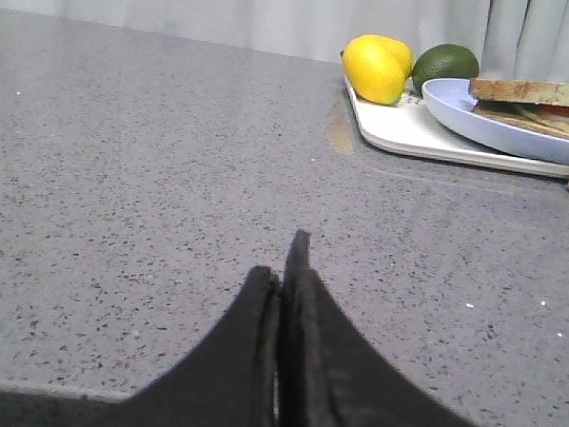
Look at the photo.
Of the spot at pixel column 208, row 363 and the spot at pixel column 253, row 59, the more distant from the viewpoint is the spot at pixel column 253, row 59.
In this image, the depth of the spot at pixel column 472, row 348 is roughly 23.8 cm.
Comparing how far the spot at pixel column 216, row 186 and the spot at pixel column 215, row 18 are from the camera, the nearer is the spot at pixel column 216, row 186.
Of the spot at pixel column 268, row 343 and the spot at pixel column 510, row 103, the one with the larger depth is the spot at pixel column 510, row 103.
The actual distance between the spot at pixel column 208, row 363 and the spot at pixel column 215, row 18 is close to 71.7 cm.
The straight-line distance between the spot at pixel column 253, row 59 and the spot at pixel column 472, row 348 is 54.2 cm.
